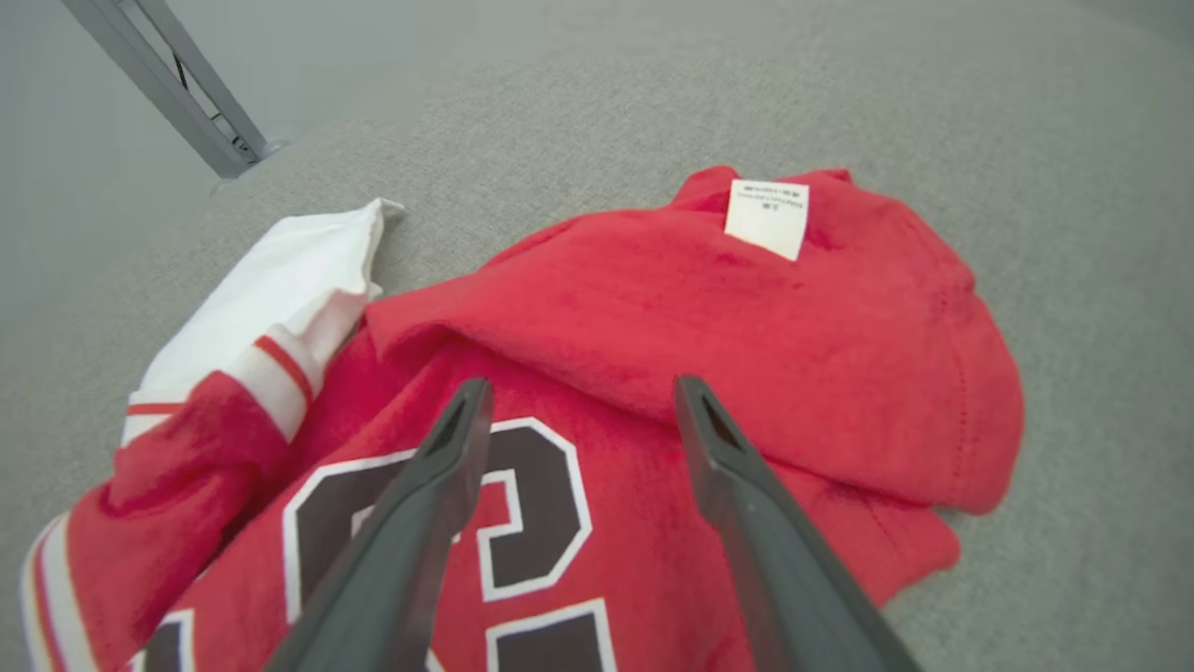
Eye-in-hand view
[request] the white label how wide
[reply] About 0.026 m.
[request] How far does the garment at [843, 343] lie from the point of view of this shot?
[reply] About 0.130 m.
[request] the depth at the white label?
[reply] About 0.147 m.
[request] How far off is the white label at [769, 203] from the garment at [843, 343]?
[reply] About 0.051 m.
